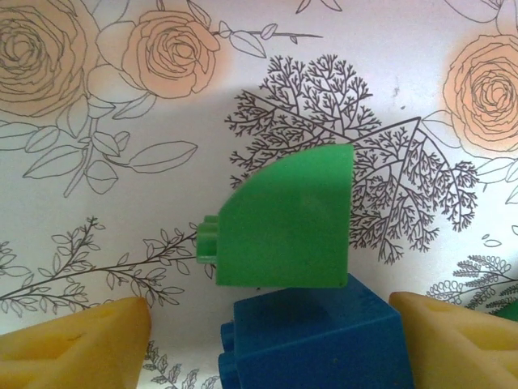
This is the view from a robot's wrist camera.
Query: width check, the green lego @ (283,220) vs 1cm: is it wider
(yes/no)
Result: Yes.
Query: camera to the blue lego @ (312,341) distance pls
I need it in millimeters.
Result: It's 69mm away.
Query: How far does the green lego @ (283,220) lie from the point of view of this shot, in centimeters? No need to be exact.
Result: Around 7cm.
